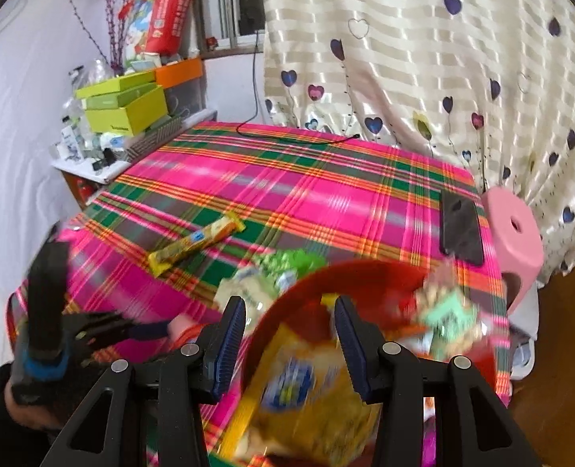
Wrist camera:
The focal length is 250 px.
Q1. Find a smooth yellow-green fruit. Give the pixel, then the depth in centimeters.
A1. There isn't a smooth yellow-green fruit in this view.

Q2. Tell me which of the point at (302,179) and the point at (235,40) sits nearer to the lens.
A2. Between the point at (235,40) and the point at (302,179), the nearer to the camera turns out to be the point at (302,179).

Q3. Give an estimate of the distance between the point at (350,418) and the yellow crisp bag at (310,397). I need it in centimeters.
A3. Measured point to point, the point at (350,418) and the yellow crisp bag at (310,397) are 3.1 centimetres apart.

